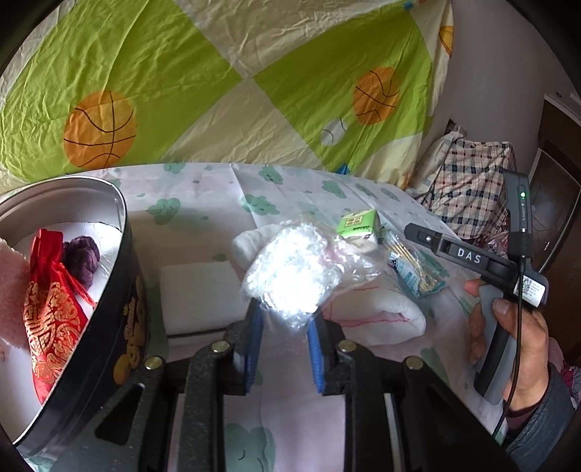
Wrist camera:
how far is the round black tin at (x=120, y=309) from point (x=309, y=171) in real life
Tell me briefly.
Just about 42.9 cm.
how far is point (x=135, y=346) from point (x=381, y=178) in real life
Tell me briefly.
Just about 63.8 cm.
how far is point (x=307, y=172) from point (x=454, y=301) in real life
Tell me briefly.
Just about 36.2 cm.
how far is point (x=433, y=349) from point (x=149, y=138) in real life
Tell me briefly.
Just about 49.4 cm.
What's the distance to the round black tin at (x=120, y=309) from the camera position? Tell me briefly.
The camera is 8.9 cm from the round black tin at (x=120, y=309).
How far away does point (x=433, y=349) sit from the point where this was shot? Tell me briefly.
It's roughly 16.9 cm from the lens.
